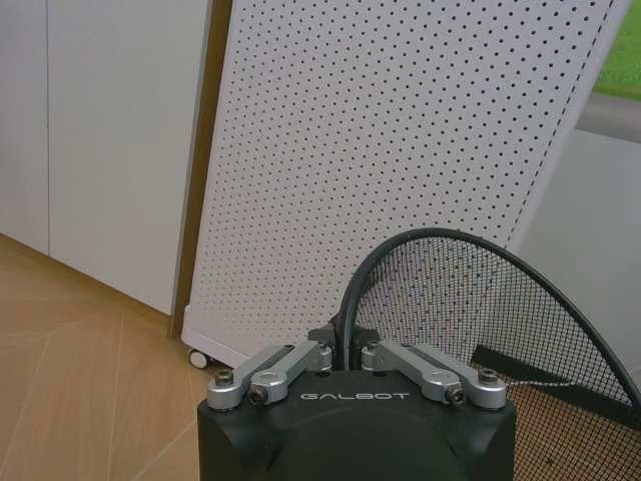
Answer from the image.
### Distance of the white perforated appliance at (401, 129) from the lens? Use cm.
58.8 centimeters

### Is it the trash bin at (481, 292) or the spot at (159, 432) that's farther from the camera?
the spot at (159, 432)

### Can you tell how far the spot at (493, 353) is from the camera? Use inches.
48.1 inches

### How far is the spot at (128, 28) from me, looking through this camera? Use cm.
75.4 centimeters

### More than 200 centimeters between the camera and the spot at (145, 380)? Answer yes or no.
no

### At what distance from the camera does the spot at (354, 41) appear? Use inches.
22.9 inches

